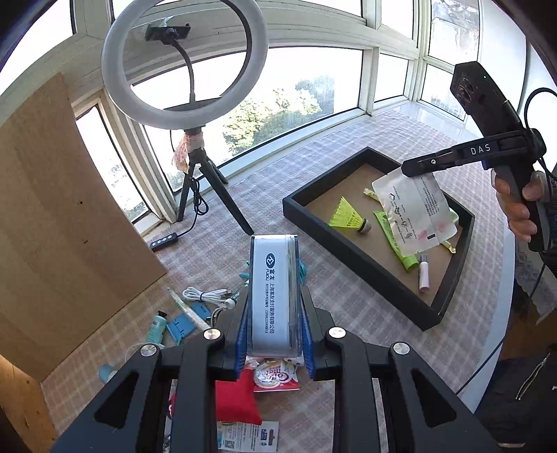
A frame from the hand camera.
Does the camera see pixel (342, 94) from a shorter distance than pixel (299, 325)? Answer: No.
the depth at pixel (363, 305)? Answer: ~31.2 cm.
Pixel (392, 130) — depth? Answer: ~69.4 cm.
